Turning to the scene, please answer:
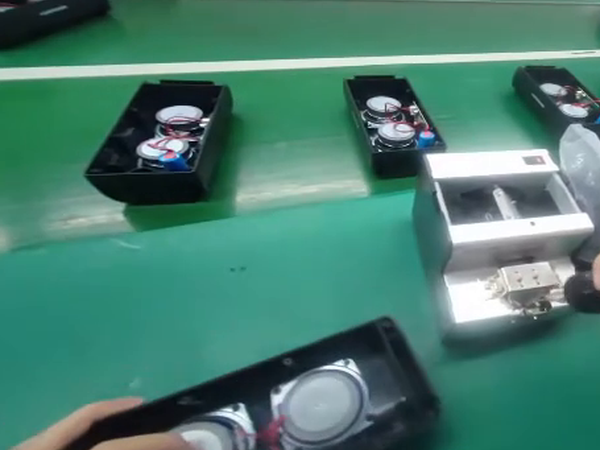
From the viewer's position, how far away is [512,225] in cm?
29.9

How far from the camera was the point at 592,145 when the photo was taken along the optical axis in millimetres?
288

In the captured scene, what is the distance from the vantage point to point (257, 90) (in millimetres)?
722

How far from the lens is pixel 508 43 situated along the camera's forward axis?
951 mm

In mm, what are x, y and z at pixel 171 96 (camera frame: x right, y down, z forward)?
(-164, -231, 632)

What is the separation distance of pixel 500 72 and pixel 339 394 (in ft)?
2.23

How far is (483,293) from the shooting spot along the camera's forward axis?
1.105ft

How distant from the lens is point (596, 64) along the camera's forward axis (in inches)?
25.09

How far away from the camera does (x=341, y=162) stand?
0.59m

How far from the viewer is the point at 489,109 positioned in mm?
644

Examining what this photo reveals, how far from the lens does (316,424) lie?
13.09 inches

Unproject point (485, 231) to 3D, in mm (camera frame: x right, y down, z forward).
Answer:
(137, 12, 302)

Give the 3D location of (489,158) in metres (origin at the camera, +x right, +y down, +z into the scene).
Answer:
(0.166, -0.077, 0.346)
